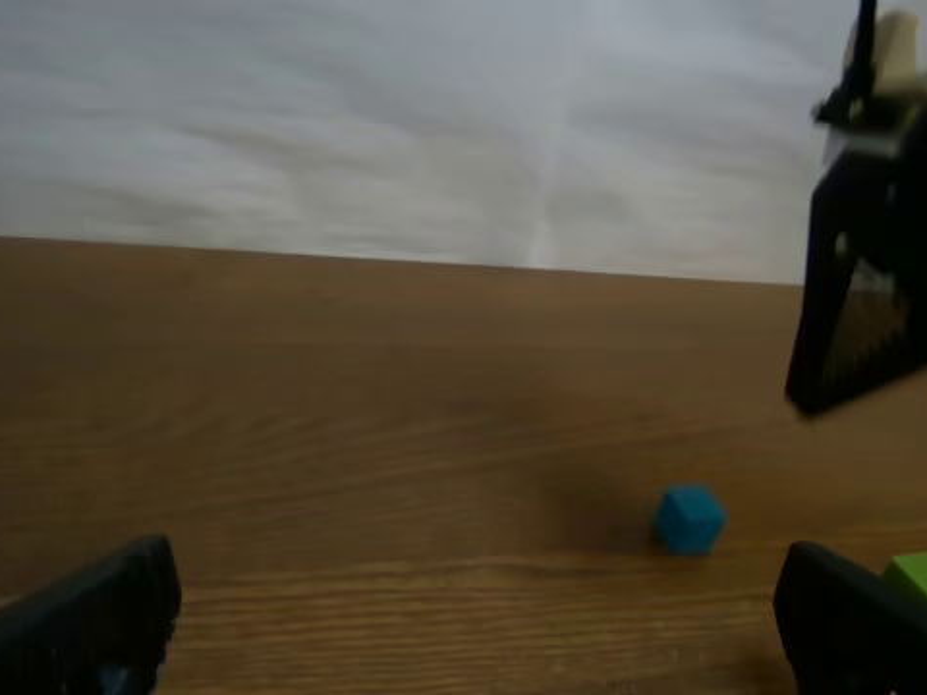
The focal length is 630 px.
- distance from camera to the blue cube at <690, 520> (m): 0.342
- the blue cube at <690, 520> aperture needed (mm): 36
